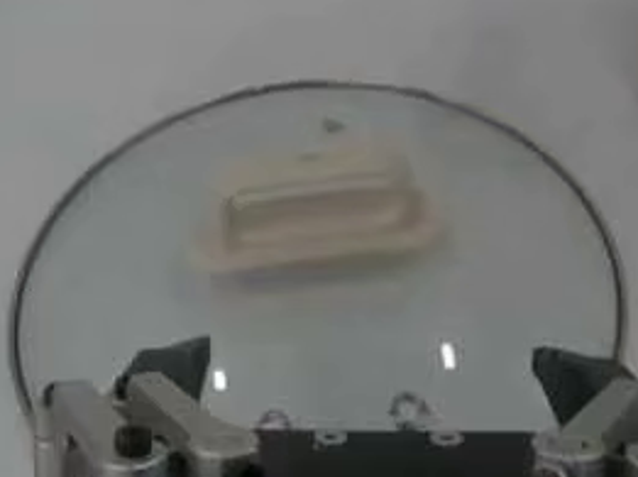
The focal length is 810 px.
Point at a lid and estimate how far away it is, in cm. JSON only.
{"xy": [331, 226], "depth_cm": 35.2}
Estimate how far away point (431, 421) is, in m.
0.322
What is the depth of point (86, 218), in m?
0.402
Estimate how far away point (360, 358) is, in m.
0.340
